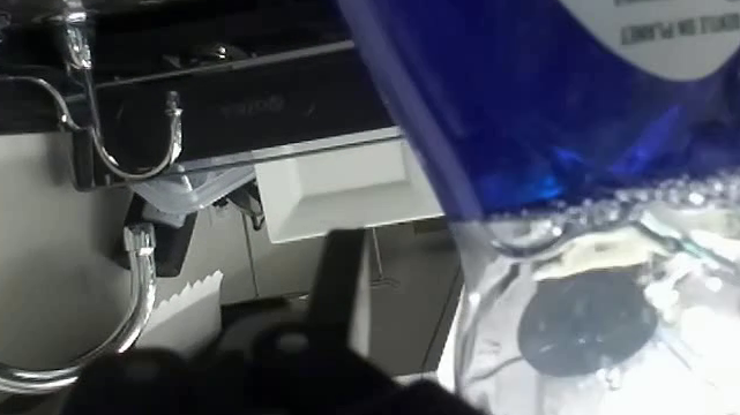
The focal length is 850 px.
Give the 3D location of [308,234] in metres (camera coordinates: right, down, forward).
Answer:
(-0.059, 0.026, 0.846)

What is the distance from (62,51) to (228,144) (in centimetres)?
17.2

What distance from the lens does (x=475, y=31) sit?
13.7 cm

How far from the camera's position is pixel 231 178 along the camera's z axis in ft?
2.882

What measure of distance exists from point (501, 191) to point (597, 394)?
0.128 feet

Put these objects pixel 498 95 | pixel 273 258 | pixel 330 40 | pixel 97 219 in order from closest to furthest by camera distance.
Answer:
pixel 498 95 → pixel 330 40 → pixel 97 219 → pixel 273 258

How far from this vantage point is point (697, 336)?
5.67 inches

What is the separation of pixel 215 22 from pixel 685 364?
75.1 centimetres

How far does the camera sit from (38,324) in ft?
2.697

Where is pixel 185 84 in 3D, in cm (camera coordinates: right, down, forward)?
(-17.6, -11.9, 82.9)

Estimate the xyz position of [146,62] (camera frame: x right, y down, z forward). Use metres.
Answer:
(-0.216, -0.142, 0.842)

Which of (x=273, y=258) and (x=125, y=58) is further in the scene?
(x=273, y=258)

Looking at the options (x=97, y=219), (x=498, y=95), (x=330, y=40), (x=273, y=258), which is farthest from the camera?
(x=273, y=258)

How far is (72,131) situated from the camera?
846 millimetres

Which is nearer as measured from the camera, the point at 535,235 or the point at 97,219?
the point at 535,235

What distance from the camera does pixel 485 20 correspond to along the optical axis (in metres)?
0.136

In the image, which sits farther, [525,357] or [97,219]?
[97,219]

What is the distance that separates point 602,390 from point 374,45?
72 millimetres

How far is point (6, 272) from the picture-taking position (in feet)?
2.579

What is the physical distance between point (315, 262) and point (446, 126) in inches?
37.05

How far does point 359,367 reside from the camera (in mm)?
113

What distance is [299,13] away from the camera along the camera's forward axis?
2.687ft

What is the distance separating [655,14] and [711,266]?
0.045m
